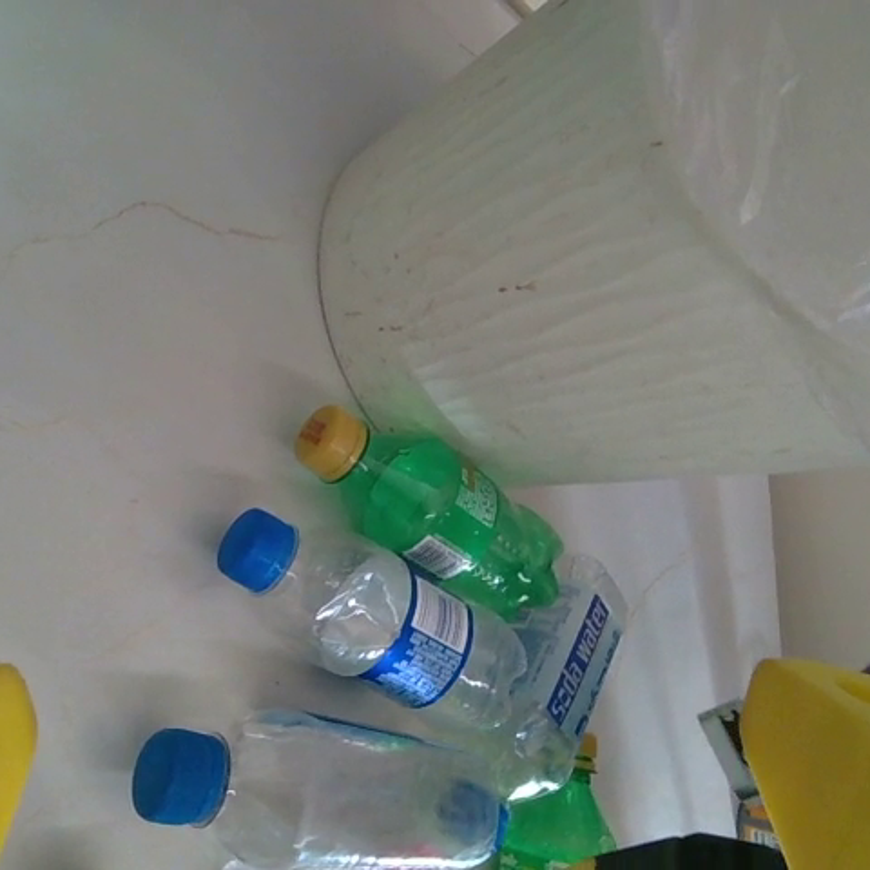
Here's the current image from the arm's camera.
Suppose the green bottle near x=557, y=829 and the yellow cap near x=330, y=443 swapped positions. From the camera's view, which side of the yellow cap near x=330, y=443 would the green bottle near x=557, y=829 sit on, right or left?

left

So that the arms' paths don't cross, which object should the right-hand arm in the image handle, the yellow cap near x=330, y=443 or the green bottle near x=557, y=829?

the green bottle

If this photo were turned upside down, which would then appear higher in it: the yellow cap near x=330, y=443 or the green bottle near x=557, y=829?

the green bottle

